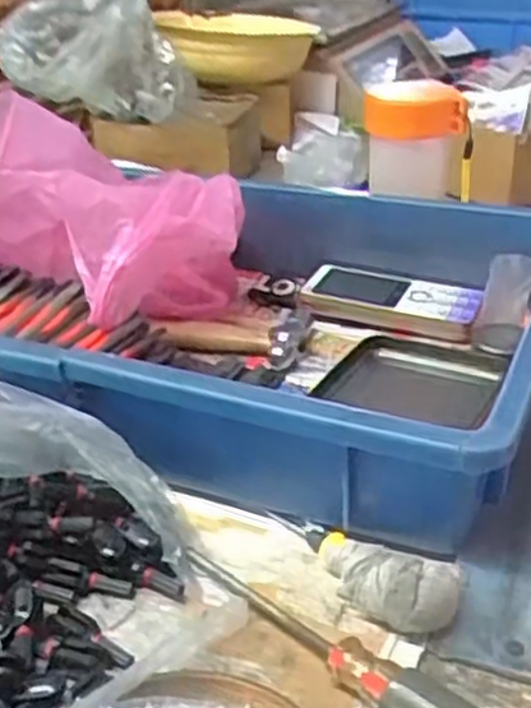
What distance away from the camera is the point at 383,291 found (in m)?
0.627

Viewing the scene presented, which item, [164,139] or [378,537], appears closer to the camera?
[378,537]

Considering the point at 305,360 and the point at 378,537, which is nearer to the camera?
the point at 378,537

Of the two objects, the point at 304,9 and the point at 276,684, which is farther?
the point at 304,9

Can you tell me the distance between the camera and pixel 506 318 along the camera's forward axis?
0.549 m

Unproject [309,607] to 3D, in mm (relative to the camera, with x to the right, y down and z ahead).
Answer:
(20, 113, 381)

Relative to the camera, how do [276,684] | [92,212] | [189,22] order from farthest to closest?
[189,22]
[92,212]
[276,684]

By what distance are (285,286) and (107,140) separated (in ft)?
1.062

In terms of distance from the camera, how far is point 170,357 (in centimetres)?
55.9

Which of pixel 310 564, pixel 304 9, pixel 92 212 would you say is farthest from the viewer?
pixel 304 9

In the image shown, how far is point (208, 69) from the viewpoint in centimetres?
97.2

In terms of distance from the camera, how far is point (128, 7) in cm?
82.3

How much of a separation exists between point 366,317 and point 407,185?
18.1 cm

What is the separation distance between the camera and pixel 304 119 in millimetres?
1036

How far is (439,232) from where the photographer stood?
0.602 m

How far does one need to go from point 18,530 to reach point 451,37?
1284 millimetres

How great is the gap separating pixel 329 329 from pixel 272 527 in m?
0.205

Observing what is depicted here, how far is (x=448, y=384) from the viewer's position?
53.4cm

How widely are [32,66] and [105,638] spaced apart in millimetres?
606

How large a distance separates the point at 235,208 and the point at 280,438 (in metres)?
0.199

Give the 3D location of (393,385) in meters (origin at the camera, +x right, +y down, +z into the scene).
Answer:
(0.081, 0.020, 0.549)

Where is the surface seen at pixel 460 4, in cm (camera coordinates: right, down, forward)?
(31.5, -56.2, 145.3)

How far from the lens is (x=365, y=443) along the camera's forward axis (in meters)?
0.367
